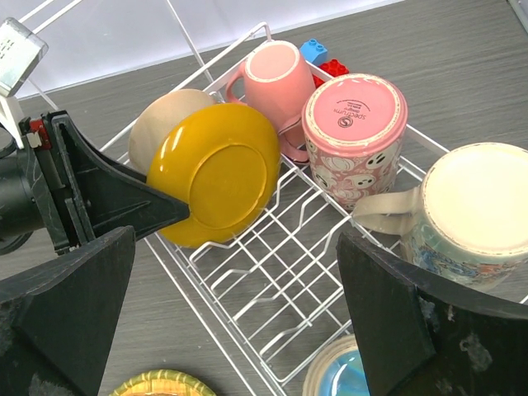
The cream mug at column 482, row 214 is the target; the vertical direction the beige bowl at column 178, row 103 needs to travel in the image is down.
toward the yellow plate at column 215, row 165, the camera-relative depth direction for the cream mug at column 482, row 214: farther
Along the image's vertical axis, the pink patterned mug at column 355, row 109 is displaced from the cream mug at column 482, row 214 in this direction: up.
